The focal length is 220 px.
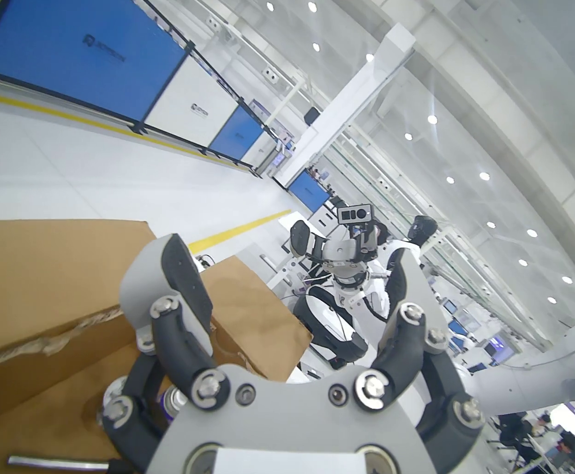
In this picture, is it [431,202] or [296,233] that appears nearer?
[296,233]

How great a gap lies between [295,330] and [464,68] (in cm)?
844.3

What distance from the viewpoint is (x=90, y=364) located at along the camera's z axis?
30.3 cm

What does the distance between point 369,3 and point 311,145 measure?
412.6 cm

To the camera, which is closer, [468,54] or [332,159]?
[468,54]

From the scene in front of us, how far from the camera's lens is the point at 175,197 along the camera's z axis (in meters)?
2.144

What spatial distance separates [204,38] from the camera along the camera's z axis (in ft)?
21.779

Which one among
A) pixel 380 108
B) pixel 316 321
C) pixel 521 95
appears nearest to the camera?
pixel 316 321

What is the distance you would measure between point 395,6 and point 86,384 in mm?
8803

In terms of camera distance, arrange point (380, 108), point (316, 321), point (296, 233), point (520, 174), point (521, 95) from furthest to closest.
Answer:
point (380, 108)
point (520, 174)
point (521, 95)
point (316, 321)
point (296, 233)

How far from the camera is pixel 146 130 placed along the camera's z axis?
263.5 cm

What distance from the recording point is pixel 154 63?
2090mm

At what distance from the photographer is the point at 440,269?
918.5cm

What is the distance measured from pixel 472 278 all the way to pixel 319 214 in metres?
9.325

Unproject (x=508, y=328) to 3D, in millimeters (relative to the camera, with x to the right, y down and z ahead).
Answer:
(7617, 3154, 6821)

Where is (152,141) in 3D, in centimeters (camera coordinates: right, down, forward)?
(-165.7, -117.8, 269.6)

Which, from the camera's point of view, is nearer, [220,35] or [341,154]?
[220,35]

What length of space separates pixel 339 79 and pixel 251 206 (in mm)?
7189

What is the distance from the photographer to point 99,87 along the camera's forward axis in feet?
6.213

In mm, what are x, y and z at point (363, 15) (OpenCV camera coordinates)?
(2222, -6584, 6121)

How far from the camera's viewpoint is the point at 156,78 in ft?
7.314

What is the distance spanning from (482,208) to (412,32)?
692.0 centimetres

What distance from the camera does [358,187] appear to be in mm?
9403
